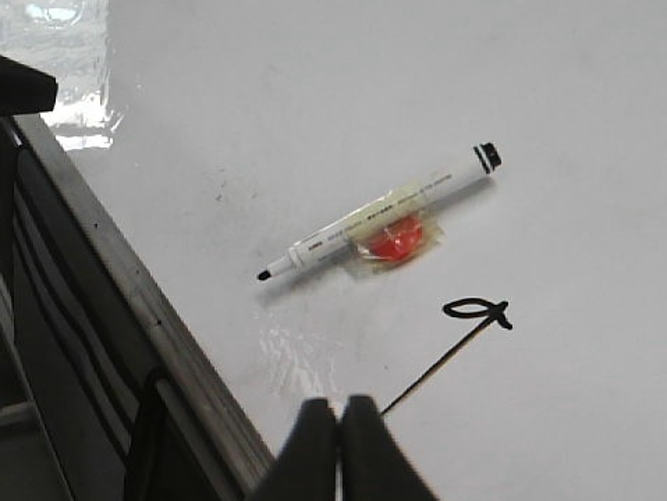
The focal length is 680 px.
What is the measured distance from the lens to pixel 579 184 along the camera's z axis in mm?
329

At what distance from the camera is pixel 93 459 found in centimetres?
68.5

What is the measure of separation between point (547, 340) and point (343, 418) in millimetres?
215

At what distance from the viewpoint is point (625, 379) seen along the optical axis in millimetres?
275

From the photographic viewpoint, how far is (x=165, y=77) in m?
0.528

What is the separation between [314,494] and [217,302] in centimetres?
31.3

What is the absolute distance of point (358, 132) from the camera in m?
0.410

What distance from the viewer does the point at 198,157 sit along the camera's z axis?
0.460 meters

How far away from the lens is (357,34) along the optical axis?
455mm

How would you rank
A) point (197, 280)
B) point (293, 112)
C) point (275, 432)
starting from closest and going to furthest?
point (275, 432), point (197, 280), point (293, 112)

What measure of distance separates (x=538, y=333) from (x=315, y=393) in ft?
0.358

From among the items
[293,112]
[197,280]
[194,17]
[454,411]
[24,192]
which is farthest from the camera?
[24,192]

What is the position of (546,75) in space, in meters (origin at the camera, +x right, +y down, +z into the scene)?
(0.115, -0.094, 0.369)

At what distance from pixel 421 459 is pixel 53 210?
393mm

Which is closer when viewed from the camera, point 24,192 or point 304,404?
point 304,404

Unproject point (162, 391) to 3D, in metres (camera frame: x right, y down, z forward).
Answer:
(-0.103, 0.085, 0.412)

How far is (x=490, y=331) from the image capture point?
31.0 cm

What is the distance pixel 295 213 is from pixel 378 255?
0.222 feet

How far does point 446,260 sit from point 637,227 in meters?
0.088

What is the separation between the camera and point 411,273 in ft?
1.129

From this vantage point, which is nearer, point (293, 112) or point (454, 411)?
point (454, 411)

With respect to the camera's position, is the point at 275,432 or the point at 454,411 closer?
the point at 454,411

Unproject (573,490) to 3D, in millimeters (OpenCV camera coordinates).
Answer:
(93, 93, 263)
